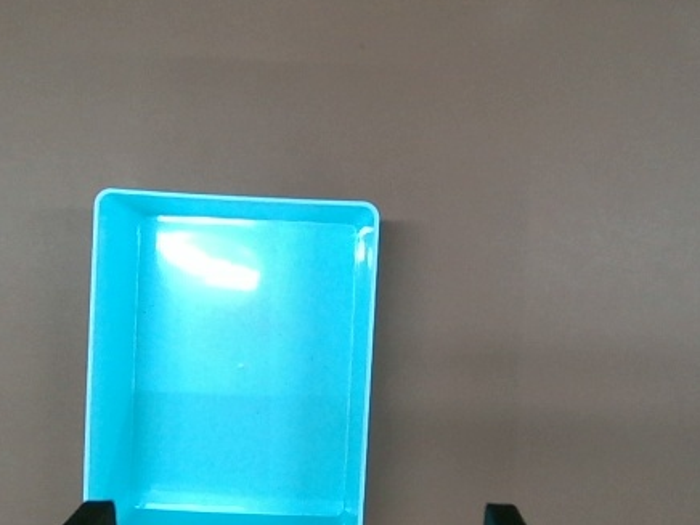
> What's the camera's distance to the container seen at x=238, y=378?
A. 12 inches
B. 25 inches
B. 25 inches
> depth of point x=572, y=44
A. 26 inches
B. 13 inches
A. 26 inches
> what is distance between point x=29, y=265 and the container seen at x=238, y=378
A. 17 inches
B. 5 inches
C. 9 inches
C. 9 inches
